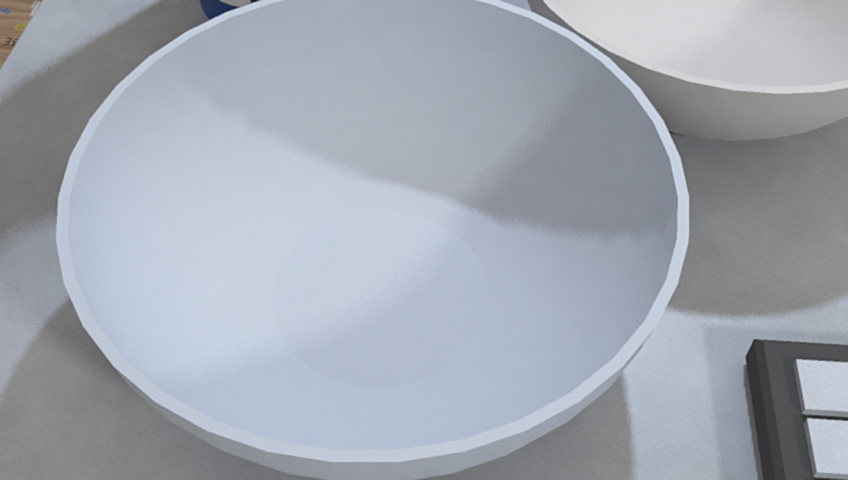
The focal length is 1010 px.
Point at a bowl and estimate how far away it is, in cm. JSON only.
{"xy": [373, 232], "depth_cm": 33.5}
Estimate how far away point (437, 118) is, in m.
0.35
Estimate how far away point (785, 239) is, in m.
0.34
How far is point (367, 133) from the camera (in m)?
0.35
